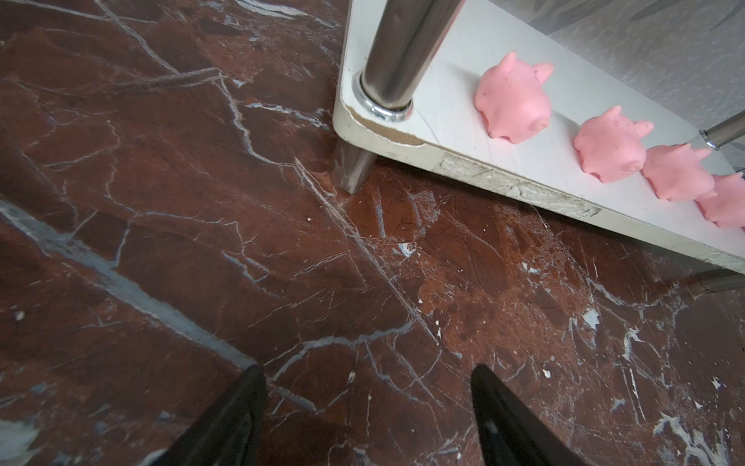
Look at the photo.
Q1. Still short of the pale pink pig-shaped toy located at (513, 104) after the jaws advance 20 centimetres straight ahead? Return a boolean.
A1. False

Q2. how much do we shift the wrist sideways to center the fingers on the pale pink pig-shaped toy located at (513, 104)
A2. Roughly 0.074 metres to the right.

